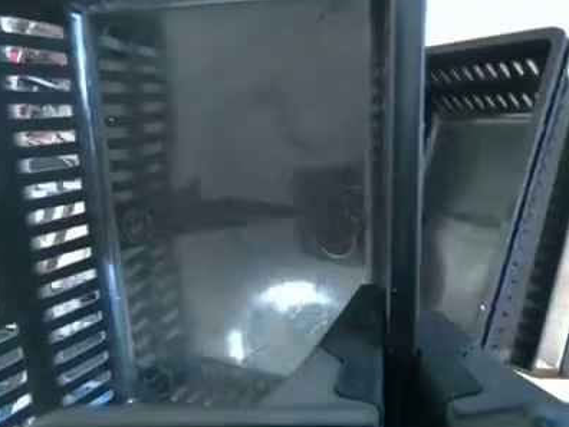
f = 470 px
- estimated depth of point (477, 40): 202 mm.
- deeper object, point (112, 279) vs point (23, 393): Point (112, 279).
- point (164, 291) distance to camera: 195 mm.
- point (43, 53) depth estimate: 182 mm.
